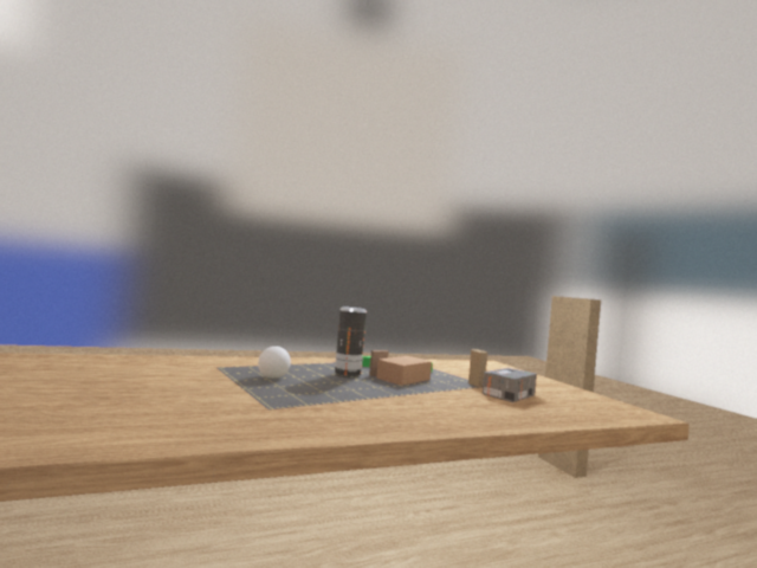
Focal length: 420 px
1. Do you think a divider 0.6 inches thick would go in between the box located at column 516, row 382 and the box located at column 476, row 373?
yes
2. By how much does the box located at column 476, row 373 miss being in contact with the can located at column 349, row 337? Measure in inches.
8.6 inches
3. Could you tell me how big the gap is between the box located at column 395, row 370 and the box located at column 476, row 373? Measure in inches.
3.0 inches
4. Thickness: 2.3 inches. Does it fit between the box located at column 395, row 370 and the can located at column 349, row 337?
no
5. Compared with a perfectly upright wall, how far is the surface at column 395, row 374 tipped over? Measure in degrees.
0 degrees
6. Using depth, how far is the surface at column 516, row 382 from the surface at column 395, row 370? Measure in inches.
8.6 inches
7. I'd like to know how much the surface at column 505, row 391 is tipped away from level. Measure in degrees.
90 degrees
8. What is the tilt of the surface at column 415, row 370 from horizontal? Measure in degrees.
89 degrees
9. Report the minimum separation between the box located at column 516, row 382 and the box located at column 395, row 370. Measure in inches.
4.7 inches
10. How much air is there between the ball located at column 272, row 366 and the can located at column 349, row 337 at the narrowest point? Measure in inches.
3.8 inches
